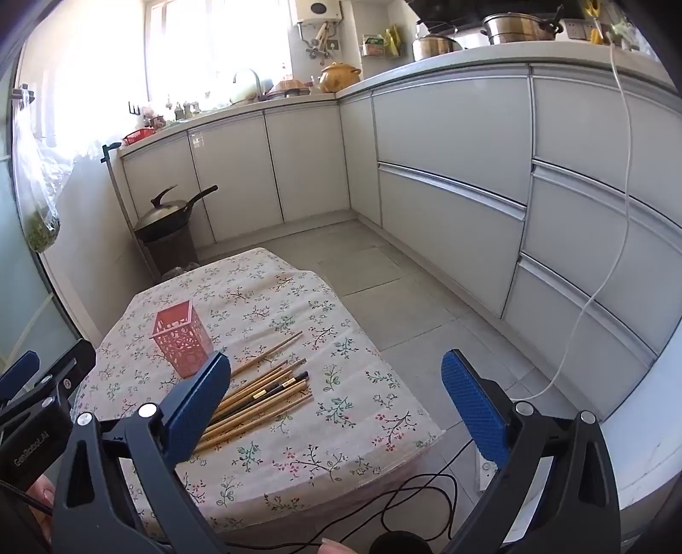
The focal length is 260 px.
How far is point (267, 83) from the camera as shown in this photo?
53.58 inches

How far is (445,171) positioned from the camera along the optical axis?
0.68m

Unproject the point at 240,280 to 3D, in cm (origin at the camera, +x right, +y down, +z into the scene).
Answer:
(-23.2, -0.3, 60.3)

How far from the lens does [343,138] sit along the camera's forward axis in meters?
1.30

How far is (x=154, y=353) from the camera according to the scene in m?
0.42

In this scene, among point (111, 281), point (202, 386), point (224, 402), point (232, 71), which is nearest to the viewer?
point (202, 386)

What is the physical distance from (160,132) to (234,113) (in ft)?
1.32

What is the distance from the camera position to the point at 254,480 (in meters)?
0.23

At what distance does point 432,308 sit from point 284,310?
0.55 meters

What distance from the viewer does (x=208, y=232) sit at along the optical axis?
1315 mm

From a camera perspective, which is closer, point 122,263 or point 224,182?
point 122,263

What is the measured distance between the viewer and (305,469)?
24.2 centimetres

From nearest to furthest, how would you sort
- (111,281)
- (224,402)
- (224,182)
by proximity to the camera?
(224,402), (111,281), (224,182)

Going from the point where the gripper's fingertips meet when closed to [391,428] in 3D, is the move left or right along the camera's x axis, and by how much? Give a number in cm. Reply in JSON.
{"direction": "right", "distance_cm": 6.5}

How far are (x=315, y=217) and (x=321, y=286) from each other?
1013 mm

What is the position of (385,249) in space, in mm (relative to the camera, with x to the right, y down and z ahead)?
(231, -156, 1234)

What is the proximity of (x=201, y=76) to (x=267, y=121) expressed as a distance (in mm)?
905

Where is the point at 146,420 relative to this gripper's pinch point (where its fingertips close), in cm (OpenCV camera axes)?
(-5.8, 0.5, -7.4)

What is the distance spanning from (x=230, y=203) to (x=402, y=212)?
88.5 cm

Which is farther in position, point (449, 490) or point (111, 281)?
point (111, 281)

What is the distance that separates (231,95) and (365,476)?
190.9cm

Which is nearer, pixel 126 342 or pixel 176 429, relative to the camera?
pixel 176 429

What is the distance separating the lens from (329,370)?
37.0cm

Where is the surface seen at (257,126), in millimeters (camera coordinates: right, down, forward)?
(-400, -789, 1123)

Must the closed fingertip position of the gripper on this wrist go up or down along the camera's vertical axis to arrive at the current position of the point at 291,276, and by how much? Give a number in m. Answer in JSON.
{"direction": "up", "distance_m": 0.049}

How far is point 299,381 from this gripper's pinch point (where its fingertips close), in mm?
256

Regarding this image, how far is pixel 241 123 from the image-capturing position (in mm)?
1089
